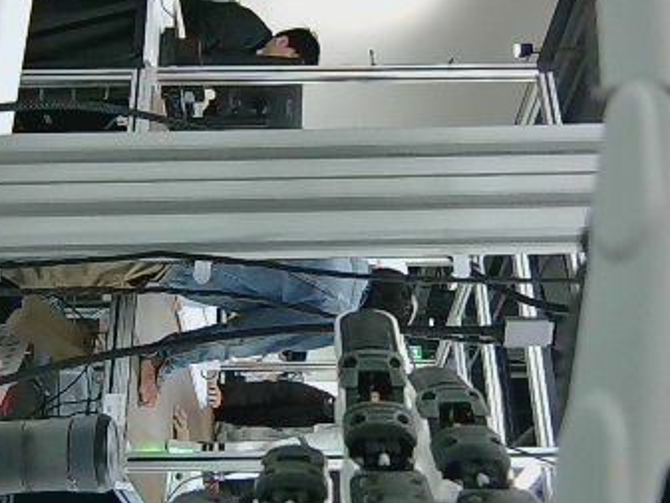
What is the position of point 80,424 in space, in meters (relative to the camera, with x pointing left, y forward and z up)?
(0.236, 0.843, -0.160)

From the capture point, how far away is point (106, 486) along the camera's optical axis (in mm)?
843

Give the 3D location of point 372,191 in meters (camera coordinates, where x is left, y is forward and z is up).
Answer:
(-0.019, 0.465, 0.030)

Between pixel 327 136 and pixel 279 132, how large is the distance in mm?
24

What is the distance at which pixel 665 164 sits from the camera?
69 millimetres

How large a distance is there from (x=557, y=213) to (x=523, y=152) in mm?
37

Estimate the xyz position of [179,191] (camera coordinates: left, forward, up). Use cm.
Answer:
(7.7, 45.6, 3.0)

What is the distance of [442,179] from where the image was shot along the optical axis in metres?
0.473

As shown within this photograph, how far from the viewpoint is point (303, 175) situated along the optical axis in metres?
0.463

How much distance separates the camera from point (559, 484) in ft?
0.234

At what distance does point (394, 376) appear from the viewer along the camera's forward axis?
0.229 meters

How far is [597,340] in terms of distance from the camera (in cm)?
7.0

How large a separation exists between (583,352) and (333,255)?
0.400 m

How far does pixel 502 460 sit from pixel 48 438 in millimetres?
712

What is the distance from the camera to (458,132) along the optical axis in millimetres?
483

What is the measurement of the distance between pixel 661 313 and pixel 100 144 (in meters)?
0.423

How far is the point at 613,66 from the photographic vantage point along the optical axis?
0.076 metres
